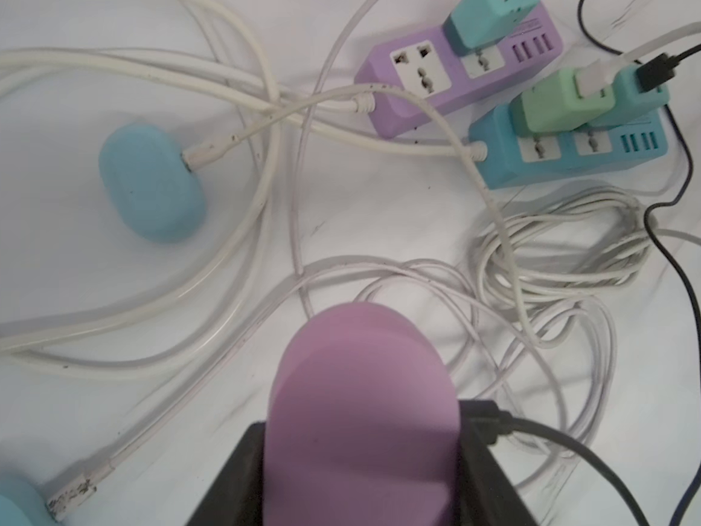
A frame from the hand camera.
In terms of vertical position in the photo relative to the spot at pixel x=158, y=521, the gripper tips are further up.
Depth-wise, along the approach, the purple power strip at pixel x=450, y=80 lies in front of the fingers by 8 in.
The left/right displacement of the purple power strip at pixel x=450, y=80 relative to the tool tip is 2 in right.
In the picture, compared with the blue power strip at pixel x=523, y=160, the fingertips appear lower.
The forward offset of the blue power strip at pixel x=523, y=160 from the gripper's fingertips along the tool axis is 8 in.
